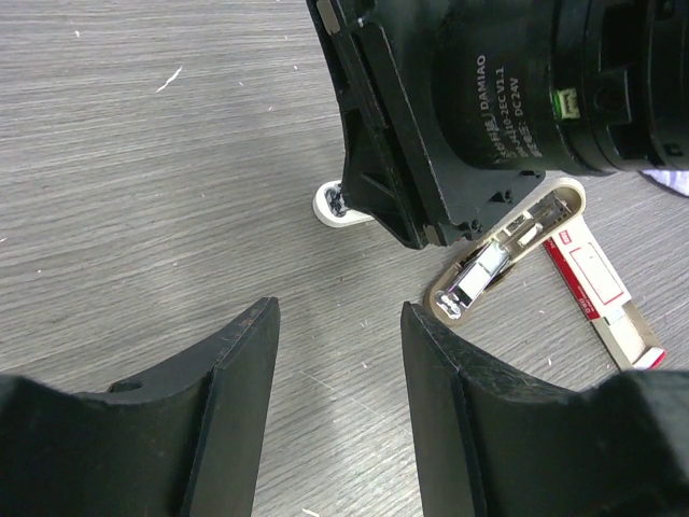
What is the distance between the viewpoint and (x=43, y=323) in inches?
7.26

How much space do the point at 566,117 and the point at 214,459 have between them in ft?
0.346

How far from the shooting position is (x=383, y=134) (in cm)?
14.6

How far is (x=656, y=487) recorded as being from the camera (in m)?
0.034

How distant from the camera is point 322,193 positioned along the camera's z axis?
24.9 cm

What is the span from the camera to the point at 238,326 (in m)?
0.112

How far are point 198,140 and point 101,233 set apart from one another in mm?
76

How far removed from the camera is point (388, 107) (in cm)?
12.9

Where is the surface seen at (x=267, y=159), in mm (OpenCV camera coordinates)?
(-46, -60, 254)

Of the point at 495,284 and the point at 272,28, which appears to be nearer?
the point at 495,284

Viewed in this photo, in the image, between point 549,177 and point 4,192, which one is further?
point 549,177

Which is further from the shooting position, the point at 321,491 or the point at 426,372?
the point at 321,491

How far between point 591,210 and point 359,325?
229 millimetres

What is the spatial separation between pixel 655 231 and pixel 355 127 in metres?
0.315

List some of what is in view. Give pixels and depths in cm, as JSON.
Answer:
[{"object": "grey wood-grain bench", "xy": [163, 194], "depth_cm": 22.4}, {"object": "small beige-and-white stapler", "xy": [506, 246], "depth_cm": 25.8}]

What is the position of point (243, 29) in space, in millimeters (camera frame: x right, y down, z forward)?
(-69, -157, 285)

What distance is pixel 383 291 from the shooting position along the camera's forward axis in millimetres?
247

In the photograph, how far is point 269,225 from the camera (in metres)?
0.238
